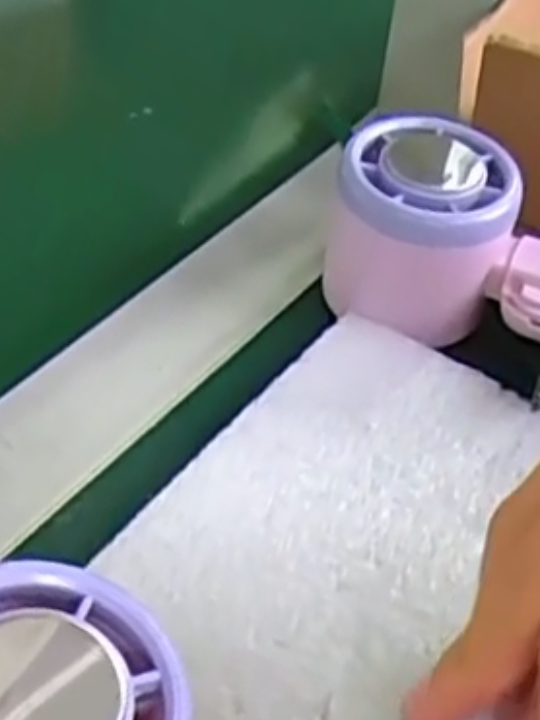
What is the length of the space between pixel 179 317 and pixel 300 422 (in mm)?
60

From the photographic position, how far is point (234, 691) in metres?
0.270

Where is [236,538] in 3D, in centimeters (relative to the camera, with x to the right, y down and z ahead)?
(-0.9, 4.5, 29.8)

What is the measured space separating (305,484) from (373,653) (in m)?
0.052

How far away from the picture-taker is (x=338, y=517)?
0.307 metres

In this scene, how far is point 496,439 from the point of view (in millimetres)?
331

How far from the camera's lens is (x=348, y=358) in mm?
349

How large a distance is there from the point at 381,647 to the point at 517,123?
19.3cm

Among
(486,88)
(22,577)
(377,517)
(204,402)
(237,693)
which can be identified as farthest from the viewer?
(486,88)

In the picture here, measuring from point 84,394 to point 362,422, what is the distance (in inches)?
3.21

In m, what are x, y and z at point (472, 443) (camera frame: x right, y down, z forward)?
(0.057, 0.023, 0.329)

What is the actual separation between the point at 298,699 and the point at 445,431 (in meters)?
0.094

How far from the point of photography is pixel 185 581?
11.33 inches

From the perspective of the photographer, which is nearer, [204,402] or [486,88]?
[204,402]

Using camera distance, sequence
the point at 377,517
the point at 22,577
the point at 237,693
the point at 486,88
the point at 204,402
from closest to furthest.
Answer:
the point at 22,577 → the point at 237,693 → the point at 377,517 → the point at 204,402 → the point at 486,88

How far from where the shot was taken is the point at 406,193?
0.338 metres

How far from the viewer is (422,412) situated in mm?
334

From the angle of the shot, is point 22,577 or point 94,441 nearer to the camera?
point 22,577

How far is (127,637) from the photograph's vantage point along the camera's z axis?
216mm

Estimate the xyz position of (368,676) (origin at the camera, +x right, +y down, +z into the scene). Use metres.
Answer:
(0.023, 0.074, 0.275)

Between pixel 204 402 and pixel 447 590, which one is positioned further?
pixel 204 402

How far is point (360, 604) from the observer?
0.947ft
